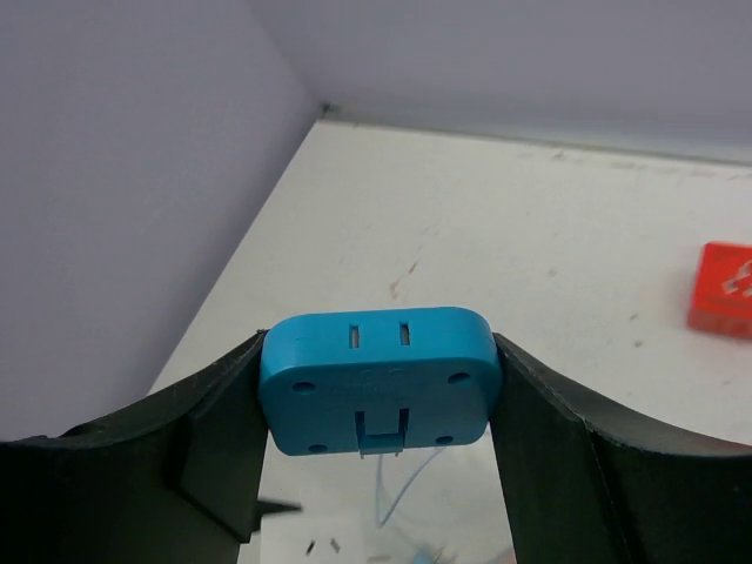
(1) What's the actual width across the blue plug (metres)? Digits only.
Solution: 0.063
